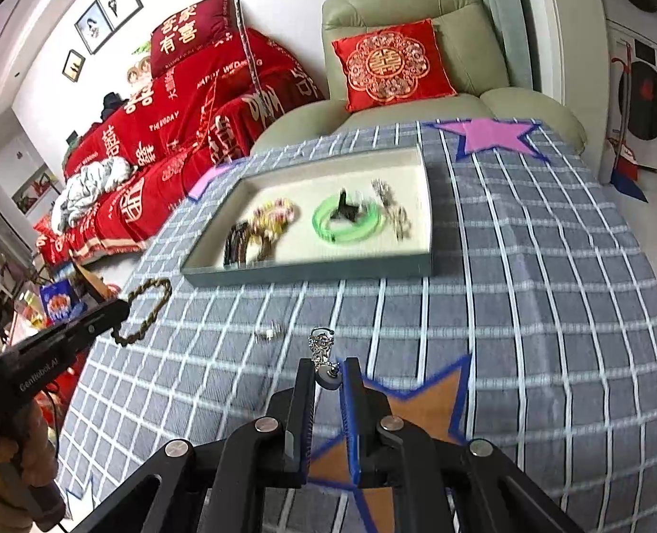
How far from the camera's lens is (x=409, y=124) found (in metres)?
0.49

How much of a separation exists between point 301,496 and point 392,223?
27.6cm

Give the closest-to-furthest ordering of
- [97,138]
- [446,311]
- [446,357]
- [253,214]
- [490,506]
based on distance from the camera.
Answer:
[490,506], [446,357], [446,311], [253,214], [97,138]

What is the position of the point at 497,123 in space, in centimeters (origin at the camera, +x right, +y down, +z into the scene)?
(30.9, -27.2, 42.9)

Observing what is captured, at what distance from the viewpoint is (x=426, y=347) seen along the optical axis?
21.2 cm

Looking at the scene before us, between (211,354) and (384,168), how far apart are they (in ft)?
1.08

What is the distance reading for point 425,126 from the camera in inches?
18.62

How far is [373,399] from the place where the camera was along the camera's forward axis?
8.6cm

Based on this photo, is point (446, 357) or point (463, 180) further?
point (463, 180)

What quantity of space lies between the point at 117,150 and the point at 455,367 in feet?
8.12

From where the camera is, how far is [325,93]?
1565mm

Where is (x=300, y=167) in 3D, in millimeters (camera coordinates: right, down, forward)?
(-42, -152, 429)

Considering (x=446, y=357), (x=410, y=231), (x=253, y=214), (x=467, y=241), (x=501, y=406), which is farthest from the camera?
(x=253, y=214)

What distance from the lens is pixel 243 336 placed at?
0.902 ft

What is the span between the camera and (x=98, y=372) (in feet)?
1.02

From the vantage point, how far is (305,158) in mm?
511

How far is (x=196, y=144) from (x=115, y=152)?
1.09 m

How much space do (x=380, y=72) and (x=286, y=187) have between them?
0.77 metres

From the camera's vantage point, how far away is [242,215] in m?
0.43

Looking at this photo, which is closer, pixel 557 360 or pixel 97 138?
pixel 557 360

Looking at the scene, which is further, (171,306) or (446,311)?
(171,306)

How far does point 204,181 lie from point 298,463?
2.213ft

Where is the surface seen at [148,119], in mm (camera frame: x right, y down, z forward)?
(-1209, -1040, 1542)
